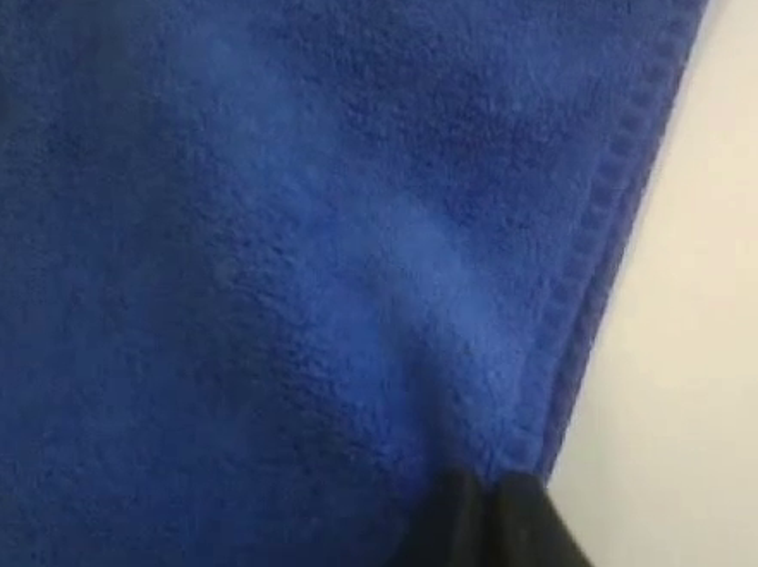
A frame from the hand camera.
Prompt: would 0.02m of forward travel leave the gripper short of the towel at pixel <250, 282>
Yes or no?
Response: yes

